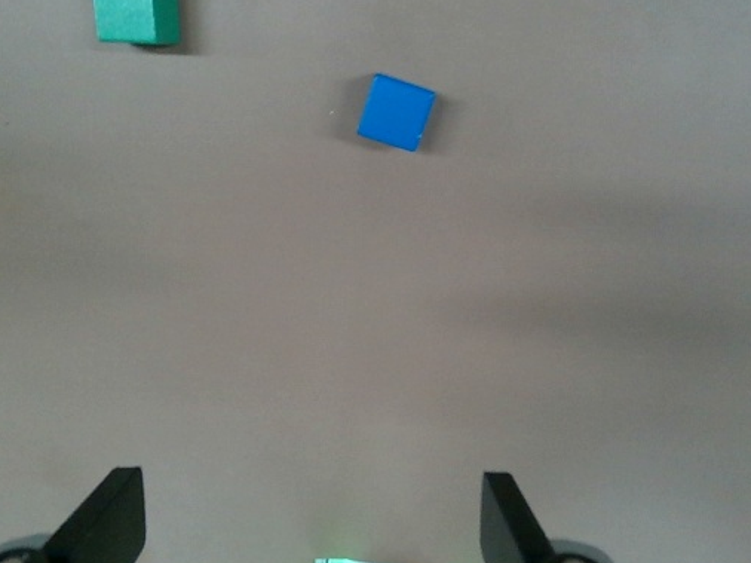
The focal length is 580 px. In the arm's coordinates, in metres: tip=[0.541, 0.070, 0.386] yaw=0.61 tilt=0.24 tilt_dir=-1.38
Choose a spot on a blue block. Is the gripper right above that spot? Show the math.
Blue block: at (398, 109)
Going straight down, the gripper lands at: (382, 200)
Gap right in the image ≈ 0.015 m
Gap up in the image ≈ 0.083 m
Image right, in the arm's axes = (cos(yaw), sin(yaw)) = (cos(0.61), sin(0.61)) = (0.820, 0.573)
Image up, in the arm's axes = (-sin(yaw), cos(yaw)) = (-0.573, 0.820)
Move = gap right × image right + gap up × image up = 0.015 × (0.820, 0.573) + 0.083 × (-0.573, 0.820) = (-0.035, 0.077) m
New position = tip + move = (0.541, 0.070) + (-0.035, 0.077) = (0.506, 0.147) m
Distance to move = √((-0.035)² + 0.077²) = 0.085 m
Lined up (within 0.02 m)? 0.085 ≥ 0.02, so no
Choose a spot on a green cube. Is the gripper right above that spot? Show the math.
Green cube: at (134, 5)
Going straight down, the gripper lands at: (382, 200)
Gap right in the image ≈ -0.189 m
Gap up in the image ≈ 0.163 m
Image right, in the arm's axes = (cos(yaw), sin(yaw)) = (cos(0.61), sin(0.61)) = (0.820, 0.573)
Image up, in the arm's axes = (-sin(yaw), cos(yaw)) = (-0.573, 0.820)
Move = gap right × image right + gap up × image up = -0.189 × (0.820, 0.573) + 0.163 × (-0.573, 0.820) = (-0.248, 0.025) m
New position = tip + move = (0.541, 0.070) + (-0.248, 0.025) = (0.293, 0.095) m
Distance to move = √((-0.248)² + 0.025²) = 0.249 m
Lined up (within 0.02 m)? 0.249 ≥ 0.02, so no
